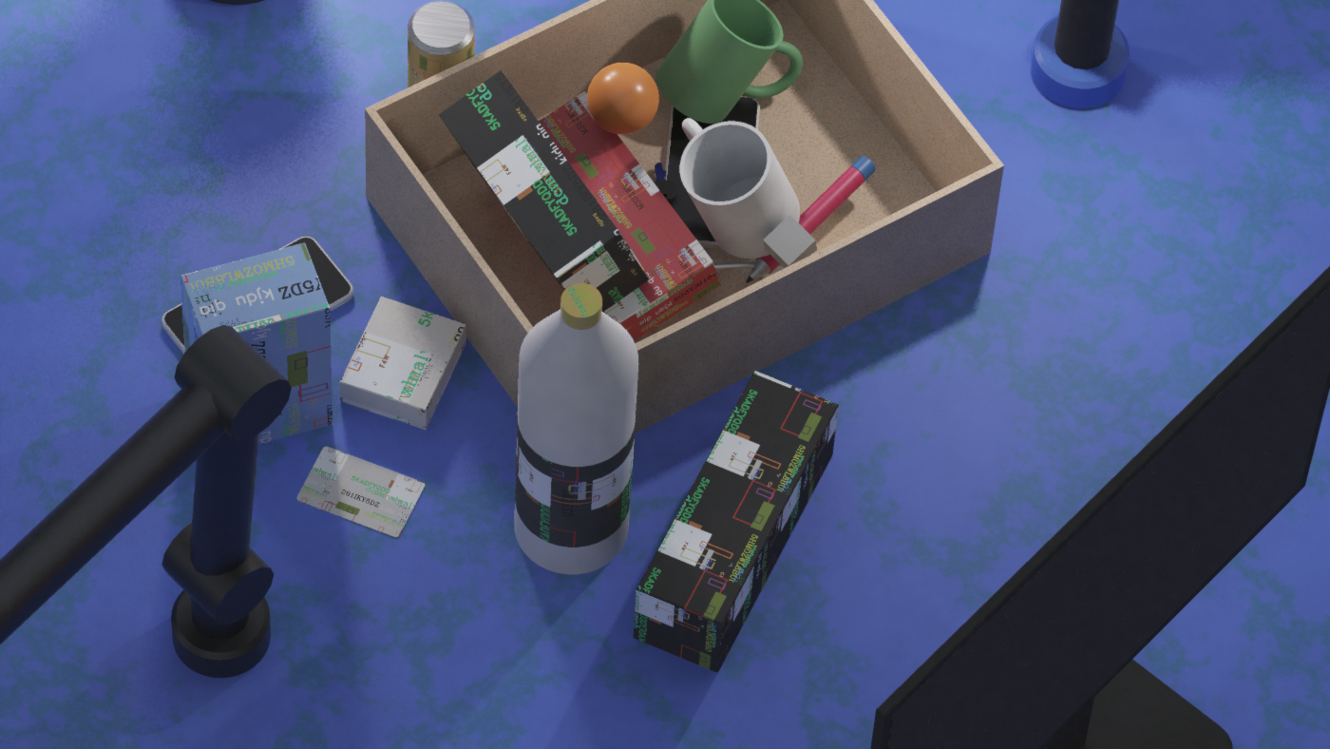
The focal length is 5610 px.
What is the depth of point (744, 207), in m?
4.335
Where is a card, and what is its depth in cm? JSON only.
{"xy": [361, 491], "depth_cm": 432.1}
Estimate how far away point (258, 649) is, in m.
4.216
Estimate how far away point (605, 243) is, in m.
4.286
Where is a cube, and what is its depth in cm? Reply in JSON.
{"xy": [789, 242], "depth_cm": 436.4}
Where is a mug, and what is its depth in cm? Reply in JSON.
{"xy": [725, 59], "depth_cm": 444.2}
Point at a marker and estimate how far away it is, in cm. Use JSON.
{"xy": [822, 208], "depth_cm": 442.6}
